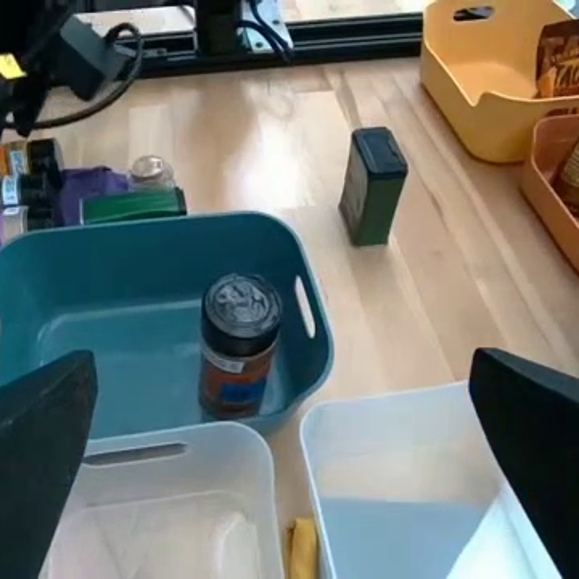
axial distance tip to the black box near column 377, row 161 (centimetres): 32
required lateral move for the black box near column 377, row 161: right
